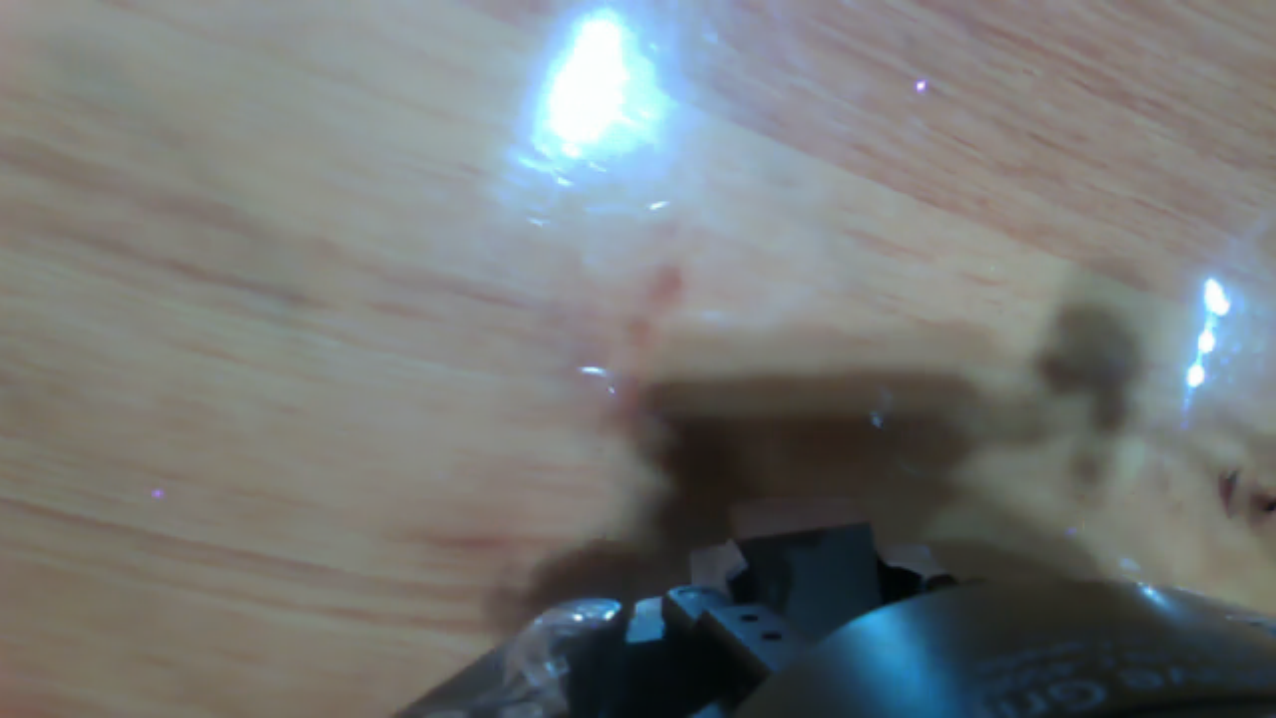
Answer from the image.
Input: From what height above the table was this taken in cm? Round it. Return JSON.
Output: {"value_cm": 25}
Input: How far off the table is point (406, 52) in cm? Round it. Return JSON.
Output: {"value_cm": 0}
